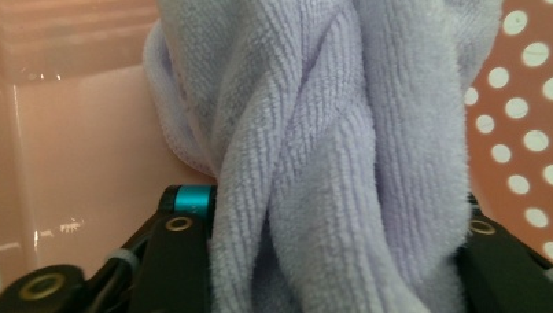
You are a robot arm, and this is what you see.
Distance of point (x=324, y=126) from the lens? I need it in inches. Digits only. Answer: 2.7
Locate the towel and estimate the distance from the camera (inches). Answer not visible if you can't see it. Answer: (x=320, y=173), 2.5 in
